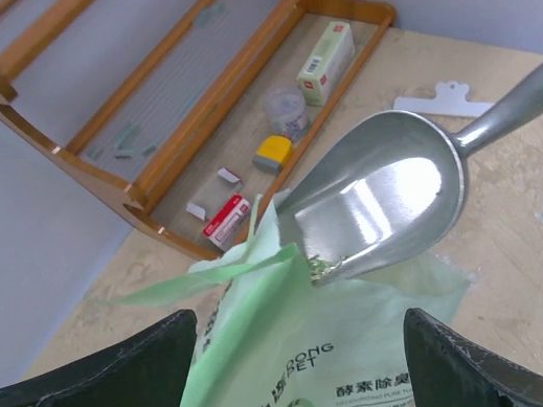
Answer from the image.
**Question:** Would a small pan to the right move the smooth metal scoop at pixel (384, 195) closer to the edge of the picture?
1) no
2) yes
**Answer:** 1)

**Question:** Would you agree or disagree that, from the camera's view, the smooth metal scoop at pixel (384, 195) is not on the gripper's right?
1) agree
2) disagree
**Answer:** 2)

